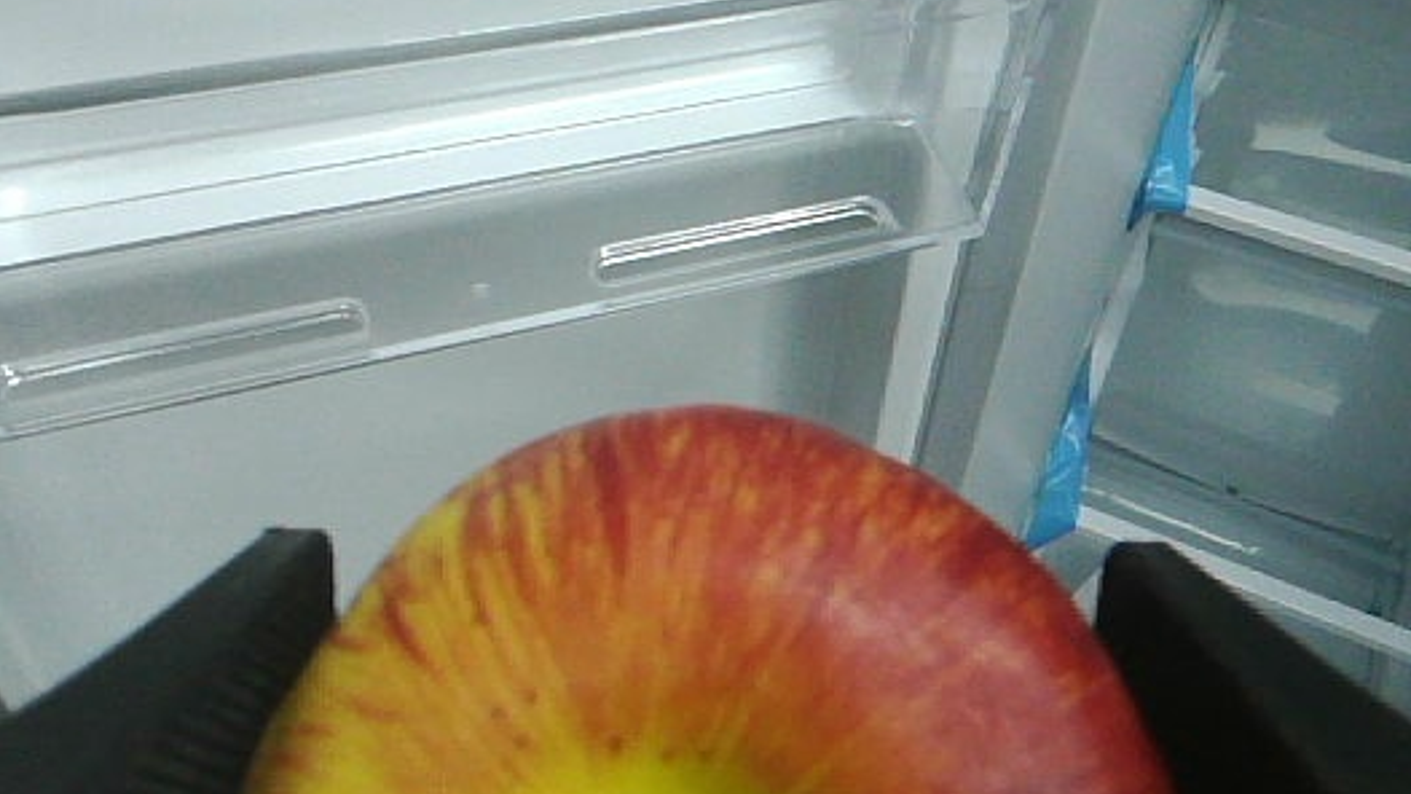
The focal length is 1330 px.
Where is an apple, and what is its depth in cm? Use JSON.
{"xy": [701, 704], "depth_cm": 8.9}
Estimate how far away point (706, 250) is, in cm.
35.7
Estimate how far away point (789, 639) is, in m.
0.090
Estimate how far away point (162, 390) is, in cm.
30.9
